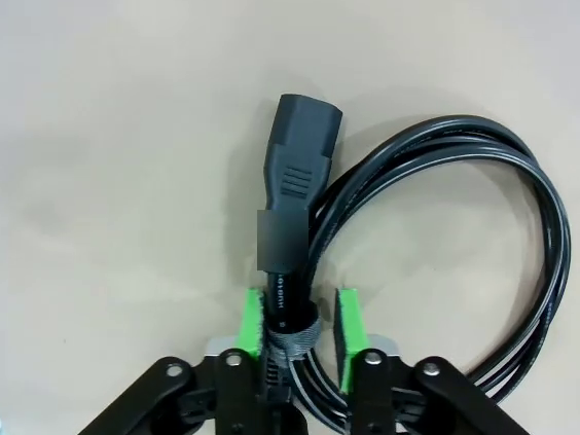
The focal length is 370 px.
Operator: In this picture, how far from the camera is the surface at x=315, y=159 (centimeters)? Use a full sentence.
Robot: In this image, the depth of the surface at x=315, y=159 is roughly 12.3 centimeters.
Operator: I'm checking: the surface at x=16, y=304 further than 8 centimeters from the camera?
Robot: yes
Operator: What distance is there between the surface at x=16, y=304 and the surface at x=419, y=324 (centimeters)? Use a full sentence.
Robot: The real-world distance between the surface at x=16, y=304 and the surface at x=419, y=324 is approximately 20.2 centimeters.
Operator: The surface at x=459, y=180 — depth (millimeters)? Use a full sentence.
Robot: The z-distance from the camera to the surface at x=459, y=180 is 143 millimeters.
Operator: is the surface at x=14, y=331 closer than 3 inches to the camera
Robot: no
